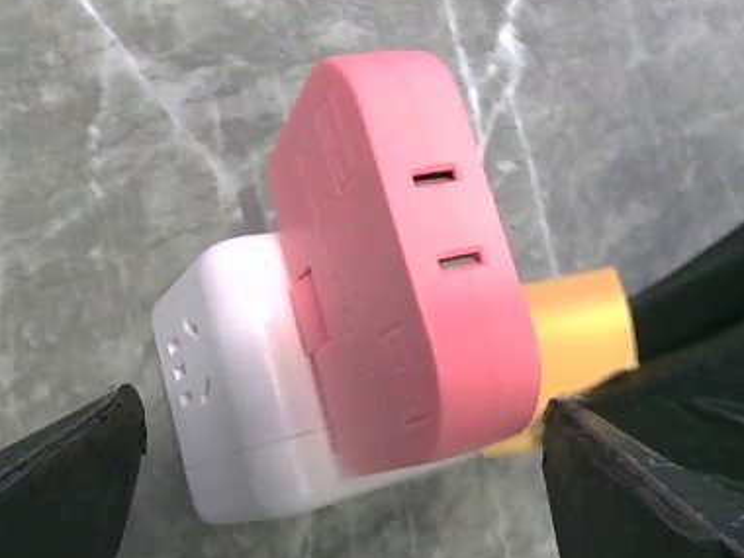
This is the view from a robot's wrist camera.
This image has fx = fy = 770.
The scene depth at the white cube socket adapter at 245,404 is 15.6 centimeters.
Looking down the gripper's axis, the fingertips are behind the yellow plug at 580,312 by 3.5 centimeters.
In this image, the yellow plug at 580,312 sits on the gripper's right.
The horizontal offset in the image from the tool tip to the white cube socket adapter at 245,404 is 2.0 centimeters to the left.
